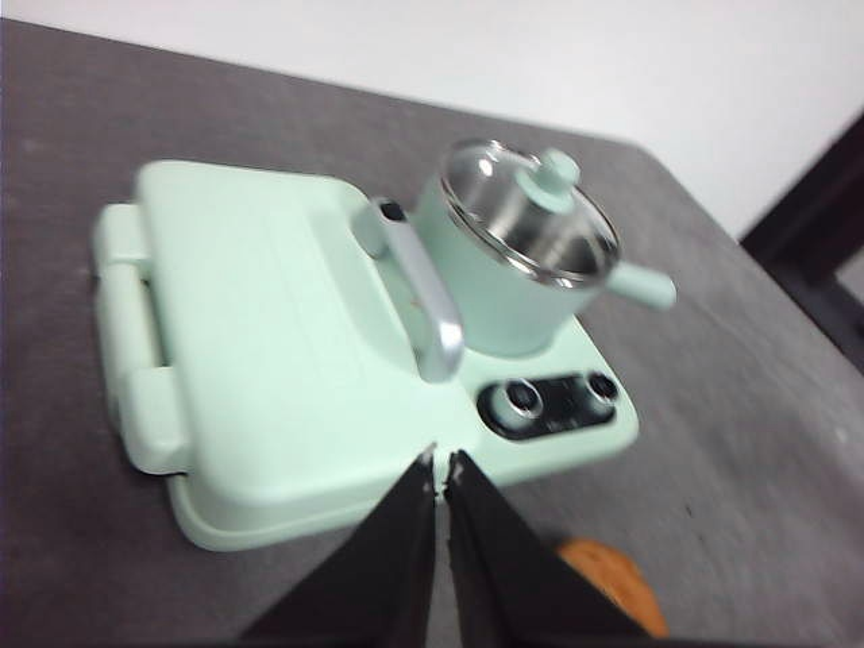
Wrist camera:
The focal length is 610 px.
What's the fingertip-to-target distance if the target is the lid at <520, 205>? -> 350 mm
Checking alignment with the knob at <517, 404>: does the arm go left or right? -> right
How far forward is the knob at <517, 404>, measured from the fingertips along where the gripper points? -> 266 mm
